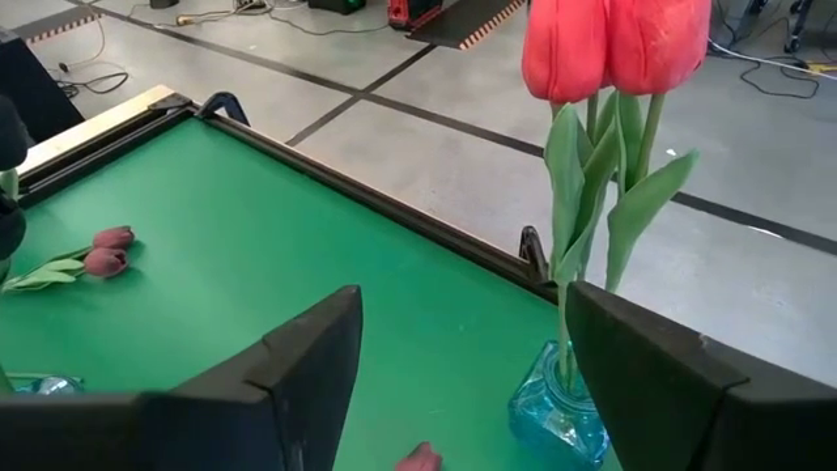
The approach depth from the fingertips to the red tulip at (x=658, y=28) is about 6 cm.
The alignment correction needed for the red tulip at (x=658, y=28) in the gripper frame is 7 cm right and 7 cm up.
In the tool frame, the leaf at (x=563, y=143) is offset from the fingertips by 5 cm right, 3 cm up and 8 cm forward.
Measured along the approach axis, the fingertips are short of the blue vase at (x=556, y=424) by 12 cm.
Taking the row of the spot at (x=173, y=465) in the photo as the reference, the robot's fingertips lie above it.
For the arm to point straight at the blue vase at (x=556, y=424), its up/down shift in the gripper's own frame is 16 cm down.
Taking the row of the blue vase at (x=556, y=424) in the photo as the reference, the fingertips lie above it.
